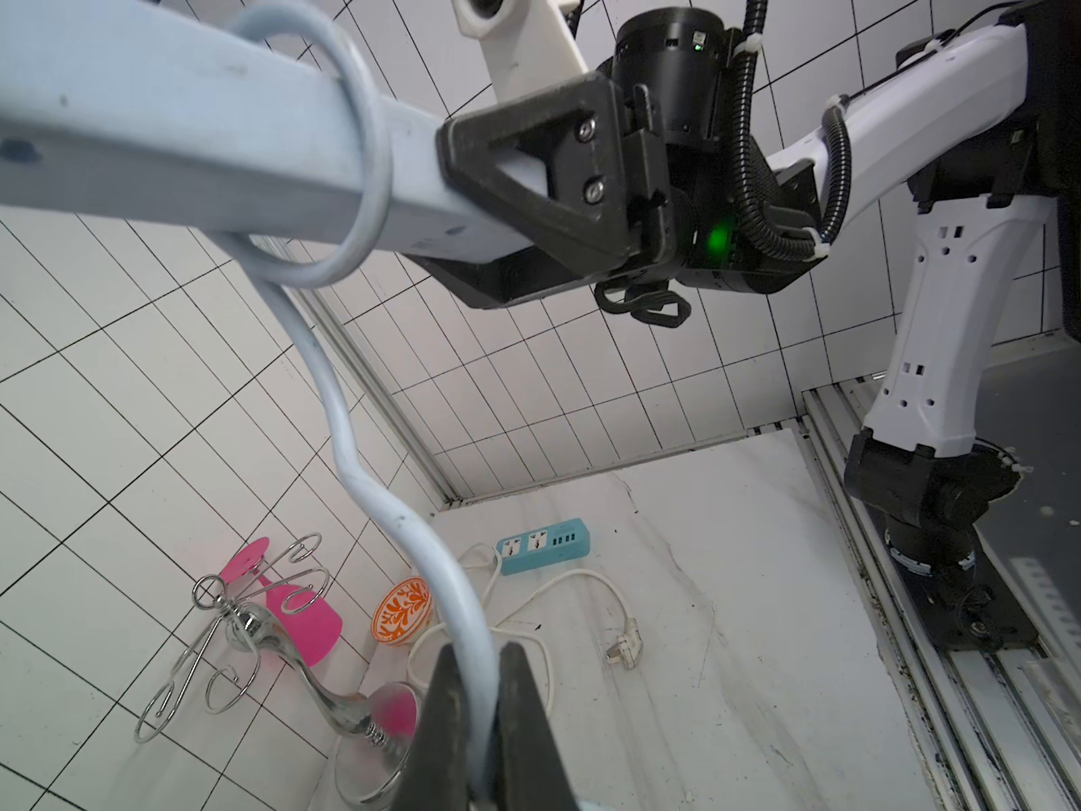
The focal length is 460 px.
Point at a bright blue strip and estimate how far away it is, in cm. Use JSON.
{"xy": [542, 546], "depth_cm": 70.1}
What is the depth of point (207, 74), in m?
0.089
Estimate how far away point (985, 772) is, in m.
0.342
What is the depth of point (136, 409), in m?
0.575
